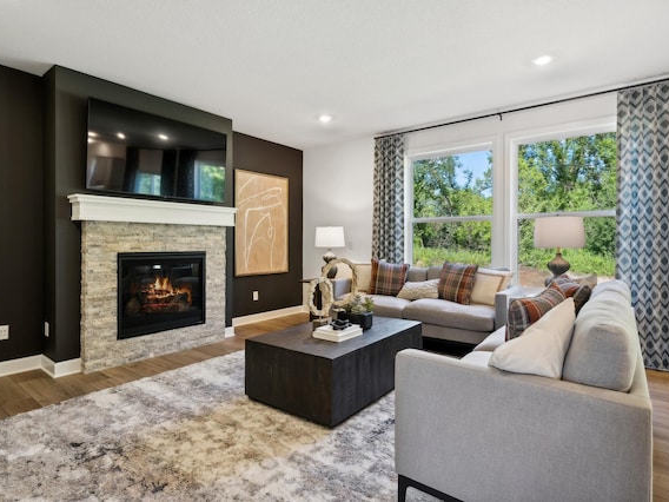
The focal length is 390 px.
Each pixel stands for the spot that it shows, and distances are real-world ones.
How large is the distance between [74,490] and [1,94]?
322 cm

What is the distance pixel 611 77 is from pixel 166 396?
14.8 ft

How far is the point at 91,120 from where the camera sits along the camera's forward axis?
3.37 m

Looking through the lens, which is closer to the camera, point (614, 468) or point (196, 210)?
point (614, 468)

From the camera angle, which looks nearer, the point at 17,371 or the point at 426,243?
the point at 17,371

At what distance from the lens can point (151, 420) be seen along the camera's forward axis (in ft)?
8.07

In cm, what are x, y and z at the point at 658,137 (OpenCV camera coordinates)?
(283, -99, 333)

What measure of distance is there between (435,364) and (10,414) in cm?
277

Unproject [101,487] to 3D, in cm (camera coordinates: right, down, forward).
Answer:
(-106, 108, 180)

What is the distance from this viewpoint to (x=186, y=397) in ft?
9.20

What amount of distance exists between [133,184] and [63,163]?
1.79 feet

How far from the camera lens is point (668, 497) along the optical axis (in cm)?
170

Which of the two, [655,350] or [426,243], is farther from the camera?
[426,243]

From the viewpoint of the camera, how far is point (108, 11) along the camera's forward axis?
2.48 m

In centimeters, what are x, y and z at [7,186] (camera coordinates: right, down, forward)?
(-272, -53, 330)

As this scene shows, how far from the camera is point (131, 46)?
2.93 metres

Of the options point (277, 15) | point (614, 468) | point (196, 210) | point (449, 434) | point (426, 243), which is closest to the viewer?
point (614, 468)

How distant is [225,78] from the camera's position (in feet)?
11.4

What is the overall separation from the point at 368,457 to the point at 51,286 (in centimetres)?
303

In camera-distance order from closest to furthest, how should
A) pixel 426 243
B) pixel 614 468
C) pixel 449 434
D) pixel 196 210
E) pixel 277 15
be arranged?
pixel 614 468 → pixel 449 434 → pixel 277 15 → pixel 196 210 → pixel 426 243

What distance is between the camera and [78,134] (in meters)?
3.42

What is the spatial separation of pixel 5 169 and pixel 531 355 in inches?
160

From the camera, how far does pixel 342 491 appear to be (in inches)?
68.8
